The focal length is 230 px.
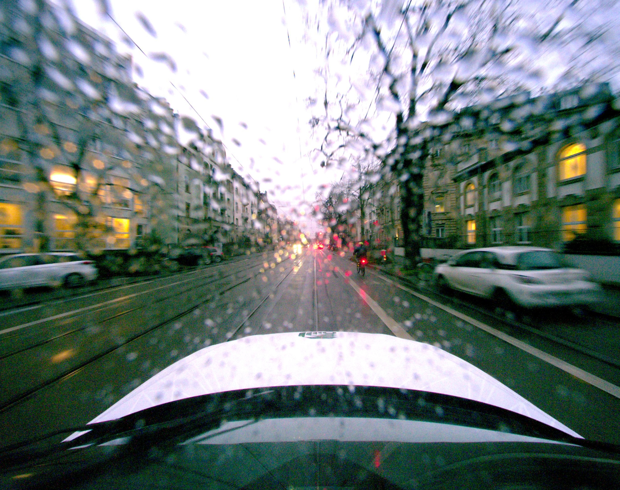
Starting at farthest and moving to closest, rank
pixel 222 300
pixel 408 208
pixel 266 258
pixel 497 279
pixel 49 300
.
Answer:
pixel 266 258 > pixel 408 208 > pixel 49 300 > pixel 222 300 > pixel 497 279

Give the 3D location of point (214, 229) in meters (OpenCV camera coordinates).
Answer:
(-15.03, -2.05, 34.96)

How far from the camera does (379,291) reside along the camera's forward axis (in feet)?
25.1

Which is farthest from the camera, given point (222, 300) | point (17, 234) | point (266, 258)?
point (266, 258)

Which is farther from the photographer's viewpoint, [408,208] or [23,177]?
[23,177]

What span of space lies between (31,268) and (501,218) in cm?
2836

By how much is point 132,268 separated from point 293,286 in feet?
33.4

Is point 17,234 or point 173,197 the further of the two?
point 173,197

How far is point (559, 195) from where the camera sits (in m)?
14.1

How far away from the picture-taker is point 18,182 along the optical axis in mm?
14090

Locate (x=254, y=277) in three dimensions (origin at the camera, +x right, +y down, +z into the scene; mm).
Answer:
(-2843, 1599, 10941)

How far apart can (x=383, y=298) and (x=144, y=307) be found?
20.6 feet

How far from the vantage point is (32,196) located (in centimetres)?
1404

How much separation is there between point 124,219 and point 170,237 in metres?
6.96

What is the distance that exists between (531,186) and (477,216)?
5.45 metres

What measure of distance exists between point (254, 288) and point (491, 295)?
273 inches

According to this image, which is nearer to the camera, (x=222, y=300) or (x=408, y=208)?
(x=222, y=300)

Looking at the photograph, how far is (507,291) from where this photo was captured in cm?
502

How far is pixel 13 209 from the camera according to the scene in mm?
15227

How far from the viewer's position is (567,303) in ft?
15.4

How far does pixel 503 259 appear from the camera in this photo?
17.5 feet

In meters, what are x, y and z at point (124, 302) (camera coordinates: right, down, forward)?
(-5.40, 1.66, 6.59)

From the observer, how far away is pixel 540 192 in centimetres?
1518
